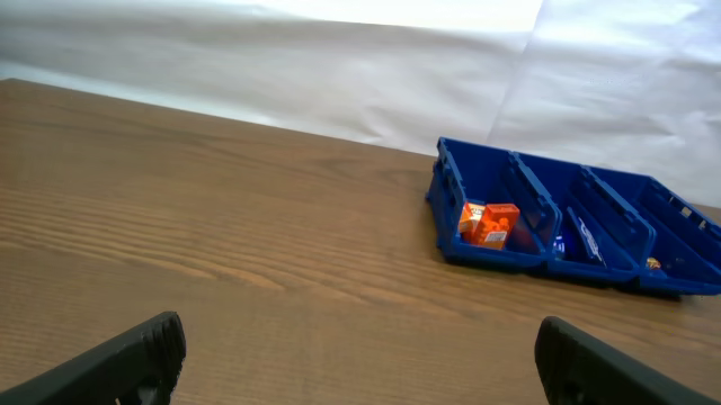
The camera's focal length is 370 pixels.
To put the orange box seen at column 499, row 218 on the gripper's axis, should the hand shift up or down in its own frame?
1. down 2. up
1.

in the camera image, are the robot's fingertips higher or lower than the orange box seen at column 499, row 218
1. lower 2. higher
1.

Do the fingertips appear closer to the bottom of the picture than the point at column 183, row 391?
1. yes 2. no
2.

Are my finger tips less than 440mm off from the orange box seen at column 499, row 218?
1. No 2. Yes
2.

